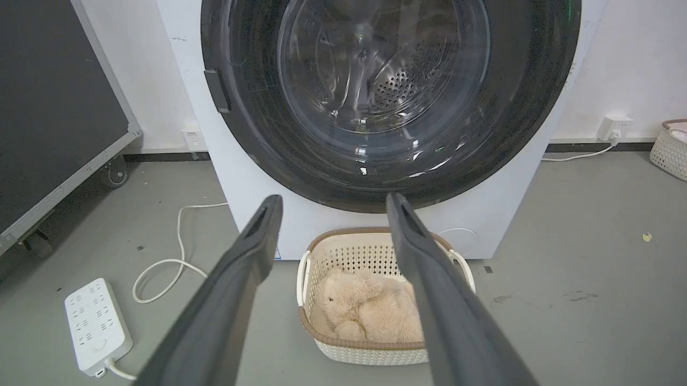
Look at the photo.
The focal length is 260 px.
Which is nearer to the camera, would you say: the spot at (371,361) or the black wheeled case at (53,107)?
The closer one is the spot at (371,361).
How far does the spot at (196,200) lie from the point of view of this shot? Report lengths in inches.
Somewhere near 37.1 in.
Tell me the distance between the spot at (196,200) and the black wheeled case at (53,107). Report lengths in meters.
Roughly 0.494 m.
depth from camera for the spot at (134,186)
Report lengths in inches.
41.3 in or so.
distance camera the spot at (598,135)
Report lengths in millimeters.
That's 994 mm.
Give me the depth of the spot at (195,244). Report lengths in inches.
The camera is 30.6 in from the spot at (195,244).
